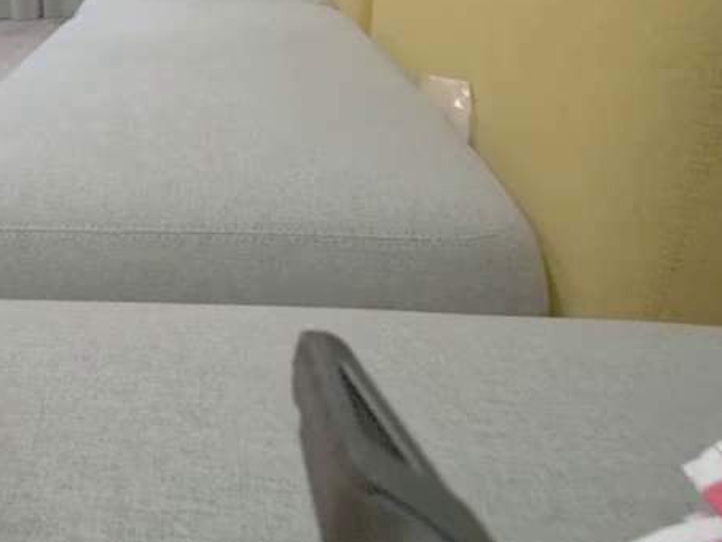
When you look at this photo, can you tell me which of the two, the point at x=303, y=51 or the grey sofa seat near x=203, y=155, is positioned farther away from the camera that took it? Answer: point at x=303, y=51
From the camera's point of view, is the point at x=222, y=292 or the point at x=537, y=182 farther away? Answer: point at x=537, y=182
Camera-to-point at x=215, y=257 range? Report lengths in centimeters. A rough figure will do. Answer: 59
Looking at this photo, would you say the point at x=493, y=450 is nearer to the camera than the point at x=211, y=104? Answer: Yep.
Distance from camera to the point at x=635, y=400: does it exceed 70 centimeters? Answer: Nope.
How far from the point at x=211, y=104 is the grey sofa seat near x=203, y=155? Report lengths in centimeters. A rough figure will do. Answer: 13
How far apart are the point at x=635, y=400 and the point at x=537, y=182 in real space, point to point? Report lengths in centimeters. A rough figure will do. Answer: 39
